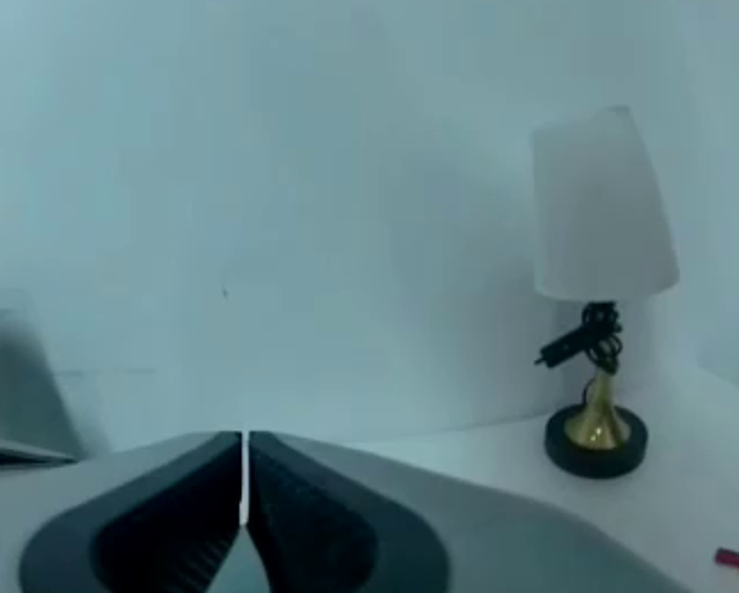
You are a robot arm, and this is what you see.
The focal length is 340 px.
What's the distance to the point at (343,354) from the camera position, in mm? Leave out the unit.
504

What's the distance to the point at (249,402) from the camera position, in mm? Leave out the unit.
516

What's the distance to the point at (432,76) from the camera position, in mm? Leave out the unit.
439

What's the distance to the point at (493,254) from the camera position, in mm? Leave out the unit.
483

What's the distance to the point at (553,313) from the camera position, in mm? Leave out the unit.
500

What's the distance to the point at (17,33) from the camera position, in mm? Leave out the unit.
362

